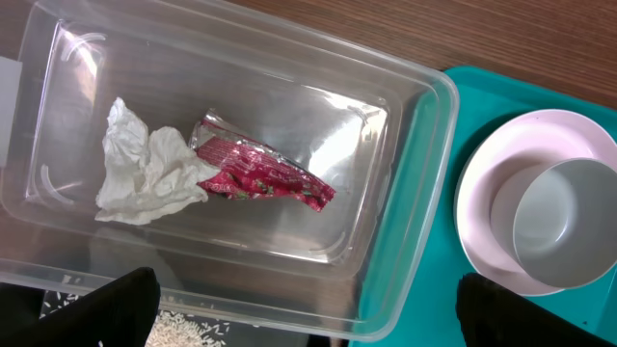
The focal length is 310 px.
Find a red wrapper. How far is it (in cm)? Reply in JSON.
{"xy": [260, 174], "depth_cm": 25.9}
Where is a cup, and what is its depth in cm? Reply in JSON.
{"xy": [553, 210], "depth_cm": 32.3}
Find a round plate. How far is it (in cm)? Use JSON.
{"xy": [547, 136], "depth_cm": 31.3}
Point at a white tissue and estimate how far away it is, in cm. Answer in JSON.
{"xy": [155, 170], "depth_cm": 23.9}
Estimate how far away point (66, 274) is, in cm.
19.1
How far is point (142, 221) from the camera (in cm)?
26.9
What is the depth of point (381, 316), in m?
0.22
